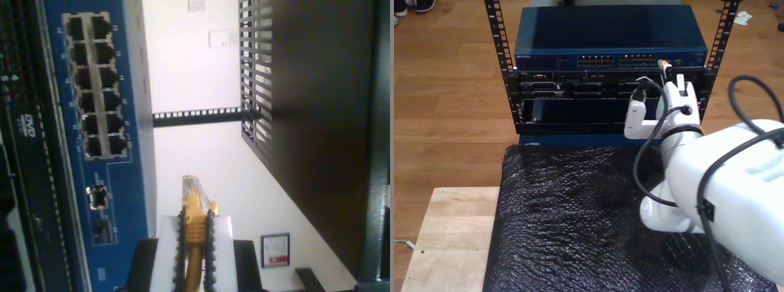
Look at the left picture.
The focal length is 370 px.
Question: What's the camera's distance to the point at 20,144? Use a full sentence.
Answer: Looking through the camera, the point at 20,144 is about 21.1 centimetres away.

Question: Quick sanity check: the blue network switch seen at 98,153 more than 18 centimetres out from the camera?
Answer: Yes.

Question: How far does the point at 174,167 lie from the point of view of this shot? Use a full sentence.
Answer: The depth of the point at 174,167 is 244.4 centimetres.

